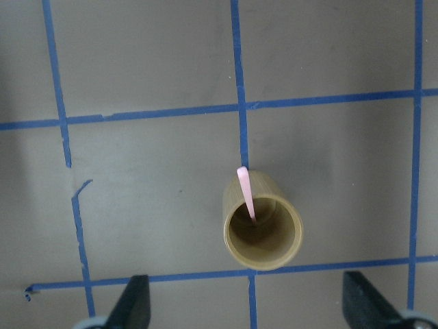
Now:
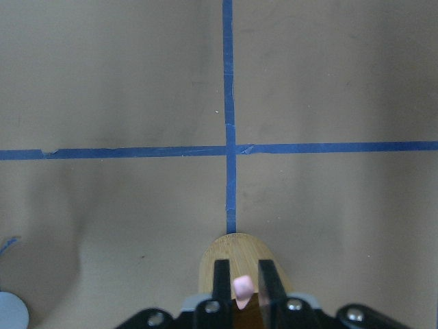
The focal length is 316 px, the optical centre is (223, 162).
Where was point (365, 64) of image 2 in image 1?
[345, 30]
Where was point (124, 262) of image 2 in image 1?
[167, 195]
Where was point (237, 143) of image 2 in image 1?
[246, 101]
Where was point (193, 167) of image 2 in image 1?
[213, 121]
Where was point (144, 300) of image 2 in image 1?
[184, 222]
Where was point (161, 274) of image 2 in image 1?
[194, 203]
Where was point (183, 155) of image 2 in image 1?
[205, 112]
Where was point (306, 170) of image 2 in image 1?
[301, 119]
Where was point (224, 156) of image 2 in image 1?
[237, 112]
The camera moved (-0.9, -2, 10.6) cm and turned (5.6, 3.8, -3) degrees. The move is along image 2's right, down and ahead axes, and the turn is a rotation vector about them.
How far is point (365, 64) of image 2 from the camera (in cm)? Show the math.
Same point in image 1: (345, 30)
Lens distortion: small
Corrected for the turn = (345, 30) rotated by (-5.6, -3.8, 3) degrees = (323, 73)
Disparity in x = 323 - 365 = -42 px
Pixels from centre = 323 - 223 = 100 px
Depth = (focal length * move right - pixels from centre * move ahead) / disparity = (316 * (-0.9) - 100 * 10.6) / (-42) = (-284.4 - 1060) / (-42) = -1344.4 / (-42) = 32.0 cm
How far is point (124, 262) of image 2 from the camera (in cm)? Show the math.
Same point in image 1: (167, 195)
Lens distortion: small
Corrected for the turn = (167, 195) rotated by (-5.6, -3.8, 3) degrees = (142, 224)
Disparity in y = 224 - 262 = -38 px
Pixels from centre = 224 - 162 = 62 px
Depth = (focal length * move down - pixels from centre * move ahead) / disparity = (316 * (-2) - 62 * 10.6) / (-38) = (-632 - 657.2) / (-38) = -1289.2 / (-38) = 33.9 cm
